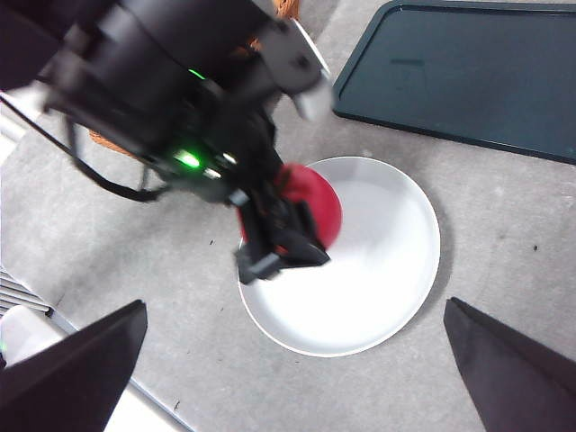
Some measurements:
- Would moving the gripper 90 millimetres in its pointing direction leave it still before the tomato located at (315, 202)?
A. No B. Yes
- B
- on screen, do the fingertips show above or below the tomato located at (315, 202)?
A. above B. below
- B
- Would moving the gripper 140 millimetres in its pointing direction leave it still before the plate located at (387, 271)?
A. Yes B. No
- A
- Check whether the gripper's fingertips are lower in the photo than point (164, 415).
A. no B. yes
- A
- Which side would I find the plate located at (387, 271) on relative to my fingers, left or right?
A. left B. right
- B
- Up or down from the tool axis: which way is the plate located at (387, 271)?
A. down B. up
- A
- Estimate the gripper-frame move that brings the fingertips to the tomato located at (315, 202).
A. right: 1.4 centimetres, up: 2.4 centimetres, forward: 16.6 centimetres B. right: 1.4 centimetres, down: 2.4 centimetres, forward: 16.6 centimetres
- B
